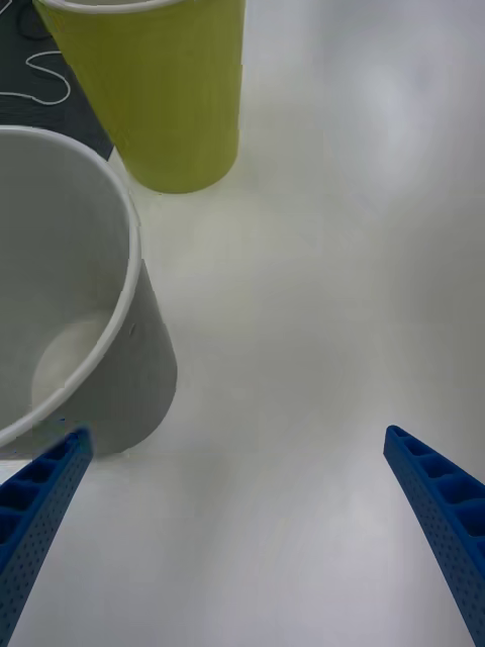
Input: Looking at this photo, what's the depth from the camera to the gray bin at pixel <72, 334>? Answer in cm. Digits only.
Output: 43.2
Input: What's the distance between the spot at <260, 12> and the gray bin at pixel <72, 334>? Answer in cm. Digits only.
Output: 62.0
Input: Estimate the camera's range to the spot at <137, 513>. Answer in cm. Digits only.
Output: 36.7
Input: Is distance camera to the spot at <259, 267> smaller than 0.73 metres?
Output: yes
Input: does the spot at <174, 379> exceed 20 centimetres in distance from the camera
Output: yes
